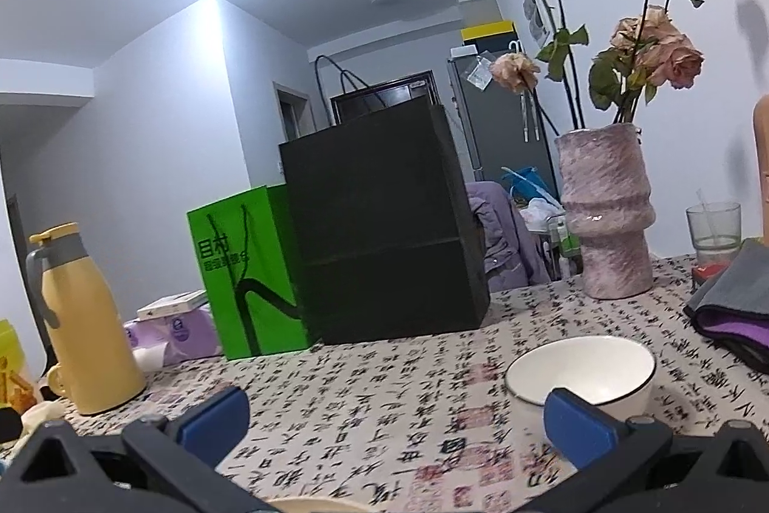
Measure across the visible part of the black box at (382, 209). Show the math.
Real size ~ 32.9 cm
Edges: (369, 114), (401, 337)
Size in the image = sqrt((401 - 369)**2 + (337 - 114)**2) = 225 px
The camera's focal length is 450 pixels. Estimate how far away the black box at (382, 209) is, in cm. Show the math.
Depth = focal length * real size / size in the image = 450 * 32.9 / 225 = 65.8 cm
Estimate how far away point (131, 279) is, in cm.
327.6
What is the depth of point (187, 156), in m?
2.970
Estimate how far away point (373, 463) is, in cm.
36.8
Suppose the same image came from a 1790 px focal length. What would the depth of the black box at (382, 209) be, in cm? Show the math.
Depth = focal length * real size / size in the image = 1790 * 32.9 / 225 = 261.7 cm
